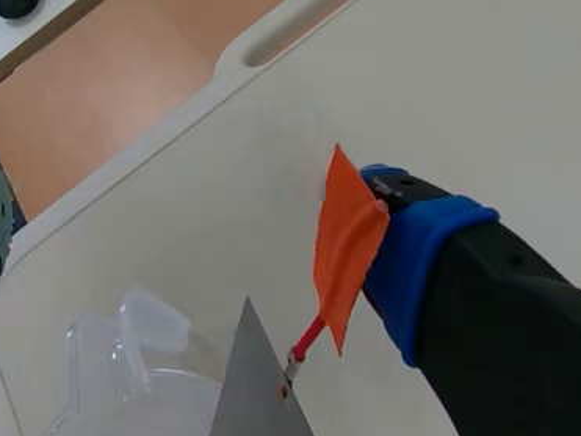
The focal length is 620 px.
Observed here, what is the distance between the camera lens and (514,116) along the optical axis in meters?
0.29

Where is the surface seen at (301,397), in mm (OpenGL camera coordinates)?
(4, -75, -265)

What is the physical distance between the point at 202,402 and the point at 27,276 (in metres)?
0.13

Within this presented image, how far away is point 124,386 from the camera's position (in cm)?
28.9

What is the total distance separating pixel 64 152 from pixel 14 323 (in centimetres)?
38.5

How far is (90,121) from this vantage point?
0.67 meters

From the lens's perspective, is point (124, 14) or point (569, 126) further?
point (124, 14)

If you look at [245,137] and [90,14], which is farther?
[90,14]

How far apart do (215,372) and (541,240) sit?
5.90 inches

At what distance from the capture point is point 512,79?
0.30 meters

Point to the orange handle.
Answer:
[350, 243]

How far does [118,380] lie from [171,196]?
9.6 centimetres

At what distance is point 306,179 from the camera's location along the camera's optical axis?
1.005ft

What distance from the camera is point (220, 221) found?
31.1 cm

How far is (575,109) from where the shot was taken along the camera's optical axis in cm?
28.1

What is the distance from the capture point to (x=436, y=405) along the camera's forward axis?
24.8cm

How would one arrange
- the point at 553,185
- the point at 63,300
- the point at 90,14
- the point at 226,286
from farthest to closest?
the point at 90,14
the point at 63,300
the point at 226,286
the point at 553,185

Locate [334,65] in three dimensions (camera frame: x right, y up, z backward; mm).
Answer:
(23, 83, -329)
